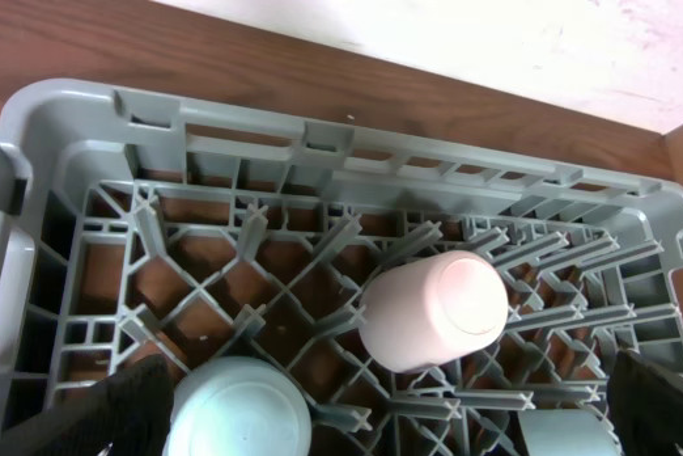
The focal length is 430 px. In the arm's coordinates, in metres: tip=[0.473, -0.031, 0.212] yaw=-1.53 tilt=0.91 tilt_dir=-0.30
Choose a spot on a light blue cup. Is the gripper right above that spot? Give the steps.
Light blue cup: pixel (240, 419)
Spot straight below the gripper: (298, 403)
Error right in the picture ≈ -0.023 m
Error up in the picture ≈ -0.007 m
Picture right, in the arm's axes = (cos(yaw), sin(yaw)) = (cos(-1.53), sin(-1.53)) = (0.041, -0.999)
Picture up, in the arm's axes = (-sin(yaw), cos(yaw)) = (0.999, 0.041)
Move = error right × picture right + error up × picture up = -0.023 × (0.041, -0.999) + (-0.007) × (0.999, 0.041) = (-0.008, 0.023) m
New position = tip + move = (0.473, -0.031) + (-0.008, 0.023) = (0.465, -0.008) m
Length of the move = √((-0.008)² + 0.023²) = 0.024 m
Lined up (within 0.02 m)? 0.024 ≥ 0.02, so no
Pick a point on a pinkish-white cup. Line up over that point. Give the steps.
Pinkish-white cup: pixel (435, 308)
Spot straight below the gripper: (298, 403)
Error right in the picture ≈ 0.069 m
Error up in the picture ≈ 0.048 m
Picture right, in the arm's axes = (cos(yaw), sin(yaw)) = (cos(-1.53), sin(-1.53)) = (0.041, -0.999)
Picture up, in the arm's axes = (-sin(yaw), cos(yaw)) = (0.999, 0.041)
Move = error right × picture right + error up × picture up = 0.069 × (0.041, -0.999) + 0.048 × (0.999, 0.041) = (0.051, -0.067) m
New position = tip + move = (0.473, -0.031) + (0.051, -0.067) = (0.524, -0.098) m
Length of the move = √(0.051² + (-0.067)²) = 0.084 m
Lined up to begin with (within 0.02 m)? 0.084 ≥ 0.02, so no
